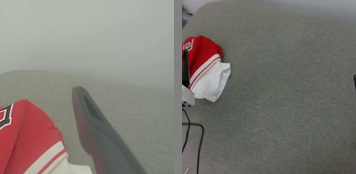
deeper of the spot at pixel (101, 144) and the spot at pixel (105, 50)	spot at pixel (105, 50)
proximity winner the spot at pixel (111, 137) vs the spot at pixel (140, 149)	spot at pixel (111, 137)
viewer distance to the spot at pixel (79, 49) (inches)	24.0
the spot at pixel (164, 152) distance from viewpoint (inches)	12.4
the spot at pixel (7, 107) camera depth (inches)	9.9
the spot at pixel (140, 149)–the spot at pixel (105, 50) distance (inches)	13.6
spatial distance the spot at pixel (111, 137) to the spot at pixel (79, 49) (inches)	21.6
